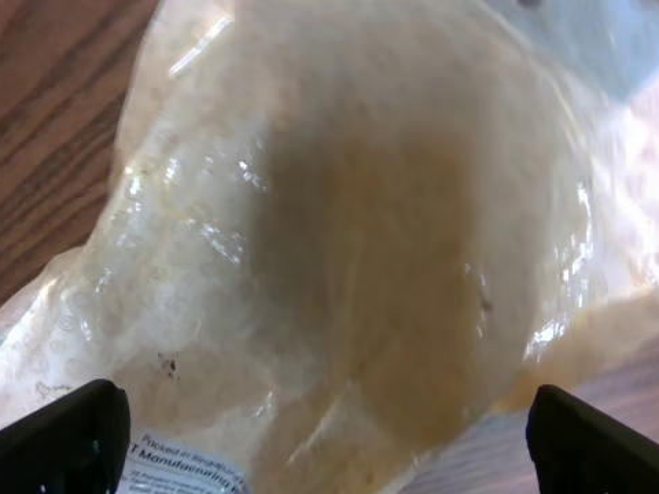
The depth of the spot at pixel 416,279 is 14.2 cm.
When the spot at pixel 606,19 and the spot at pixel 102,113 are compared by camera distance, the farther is the spot at pixel 102,113.
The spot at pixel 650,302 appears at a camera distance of 13.7 cm.
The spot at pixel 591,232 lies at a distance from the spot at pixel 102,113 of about 15.2 cm.
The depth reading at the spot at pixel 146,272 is 14.5 cm.
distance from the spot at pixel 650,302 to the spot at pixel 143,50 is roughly 17.1 cm
